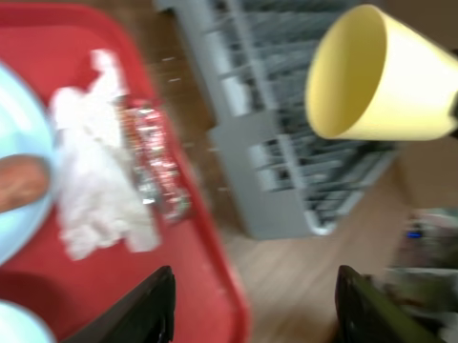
To be level with the plate at (0, 125), the gripper must still advance 16 centimetres.
Compared with the fingertips, the plate at (0, 125) sits off to the side by 20 centimetres left.
